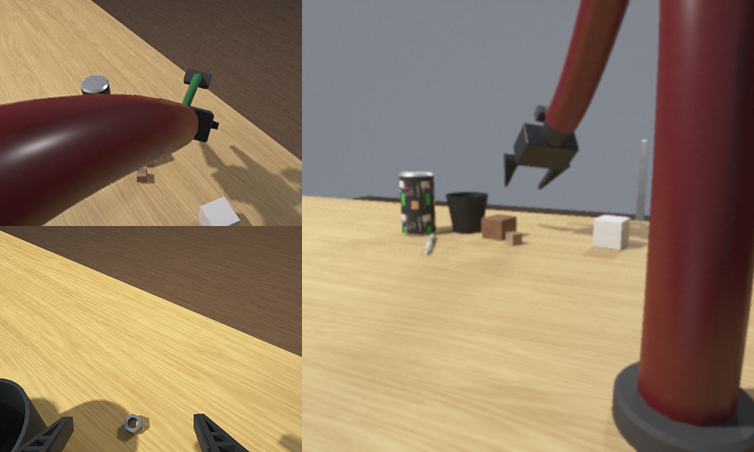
Of point (284,288) and the nut at (131,419), which lies nearer to the camera? Format: JSON
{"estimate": "nut at (131,419)"}
Distance of point (184,248) from the lens (meters)? A rough figure will do. Format: JSON
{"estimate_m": 1.80}
the depth at point (16,431) (meters)? A rough figure will do. Format: JSON
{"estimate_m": 0.23}
